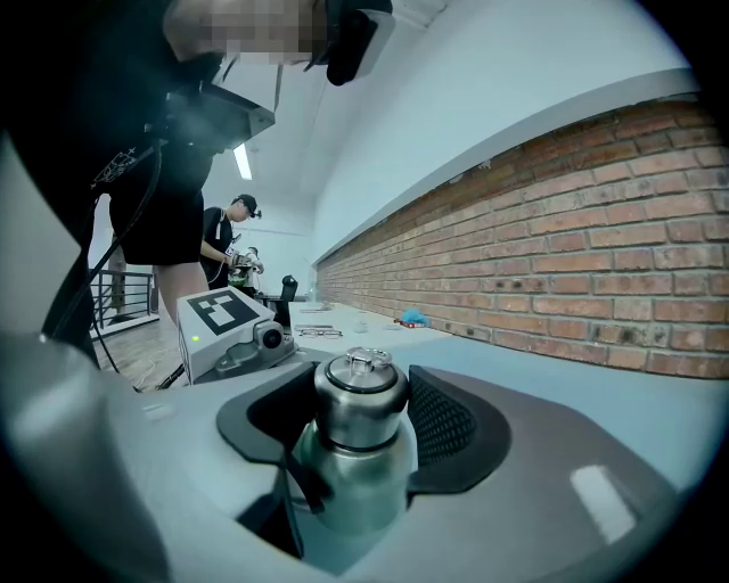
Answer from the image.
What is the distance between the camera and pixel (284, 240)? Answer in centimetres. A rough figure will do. About 346 cm from the camera.
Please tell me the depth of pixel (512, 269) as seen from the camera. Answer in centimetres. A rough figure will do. Estimated at 44 cm.
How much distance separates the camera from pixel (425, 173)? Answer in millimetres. Its depth is about 611 mm.
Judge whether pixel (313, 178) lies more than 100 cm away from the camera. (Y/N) Y
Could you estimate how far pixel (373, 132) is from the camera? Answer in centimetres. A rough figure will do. It's roughly 105 cm from the lens.
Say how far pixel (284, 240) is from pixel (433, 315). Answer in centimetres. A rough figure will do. Around 360 cm, point to point.
